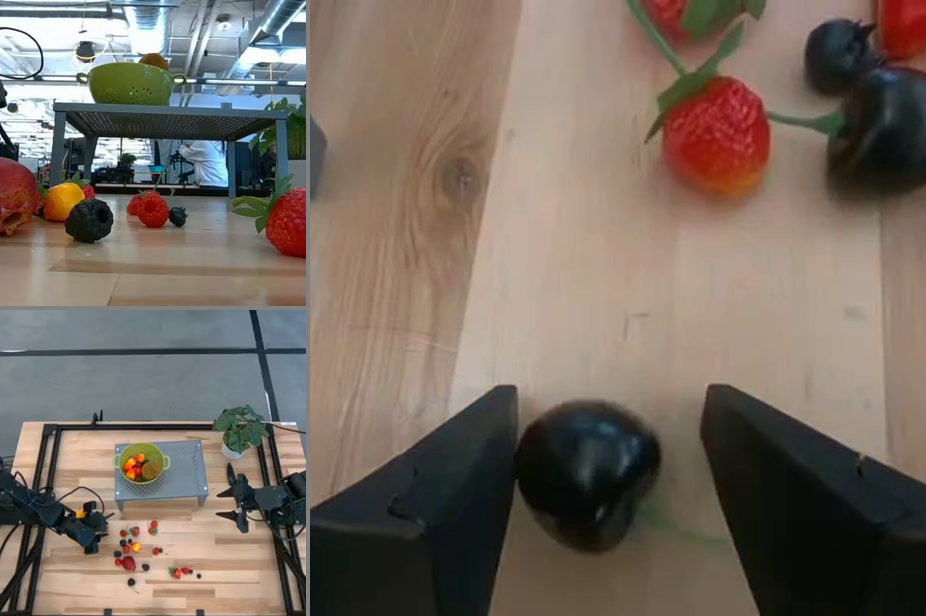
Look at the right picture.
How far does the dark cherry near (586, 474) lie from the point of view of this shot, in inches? 3.6 inches
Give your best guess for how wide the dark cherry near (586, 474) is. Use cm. 2.3 centimeters
